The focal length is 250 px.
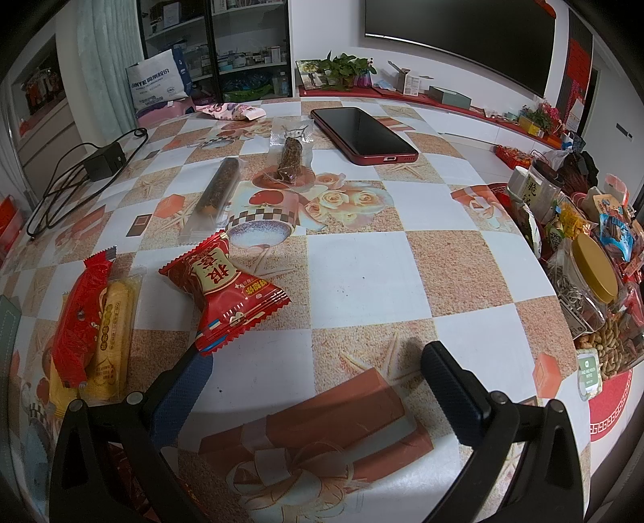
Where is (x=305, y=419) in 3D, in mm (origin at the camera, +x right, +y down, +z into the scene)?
(-5, 70, 105)

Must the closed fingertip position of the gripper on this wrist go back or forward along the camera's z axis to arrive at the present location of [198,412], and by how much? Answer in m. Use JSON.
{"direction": "back", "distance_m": 0.026}

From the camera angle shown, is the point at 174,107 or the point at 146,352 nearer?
the point at 146,352

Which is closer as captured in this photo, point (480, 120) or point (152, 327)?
point (152, 327)

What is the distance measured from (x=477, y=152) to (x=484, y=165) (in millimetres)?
239

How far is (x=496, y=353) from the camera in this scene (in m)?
0.12

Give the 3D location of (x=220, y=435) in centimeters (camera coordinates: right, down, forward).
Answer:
(-4.8, 8.1, 9.8)

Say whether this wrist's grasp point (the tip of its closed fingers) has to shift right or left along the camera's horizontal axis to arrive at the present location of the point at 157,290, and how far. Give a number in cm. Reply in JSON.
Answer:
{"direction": "left", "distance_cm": 11.2}

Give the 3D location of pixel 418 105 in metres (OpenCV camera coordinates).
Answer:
(0.633, -1.044, 1.171)

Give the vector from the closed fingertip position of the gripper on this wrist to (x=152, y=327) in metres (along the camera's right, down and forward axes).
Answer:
(-0.106, 0.000, 0.002)

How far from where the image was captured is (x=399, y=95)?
107.8 cm

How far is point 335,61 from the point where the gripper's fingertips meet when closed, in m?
1.44

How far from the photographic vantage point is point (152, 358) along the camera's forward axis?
12.1cm

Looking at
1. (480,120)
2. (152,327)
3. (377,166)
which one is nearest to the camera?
(152,327)

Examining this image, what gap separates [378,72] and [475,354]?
1.61 m

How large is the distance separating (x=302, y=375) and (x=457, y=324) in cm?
9.7

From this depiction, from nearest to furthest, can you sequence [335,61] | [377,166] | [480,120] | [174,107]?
[377,166], [174,107], [335,61], [480,120]

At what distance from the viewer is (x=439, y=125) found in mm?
1300

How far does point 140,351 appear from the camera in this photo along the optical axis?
122 millimetres

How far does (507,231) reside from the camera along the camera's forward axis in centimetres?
18.2

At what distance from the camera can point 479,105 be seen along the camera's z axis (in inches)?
47.83

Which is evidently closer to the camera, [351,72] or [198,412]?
[198,412]

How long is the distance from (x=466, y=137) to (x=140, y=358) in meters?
2.05

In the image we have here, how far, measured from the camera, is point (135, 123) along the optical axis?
69.0 centimetres

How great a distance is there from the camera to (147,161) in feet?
0.93

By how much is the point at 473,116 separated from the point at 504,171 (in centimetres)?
51.2

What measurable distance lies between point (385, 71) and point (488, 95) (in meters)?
0.87
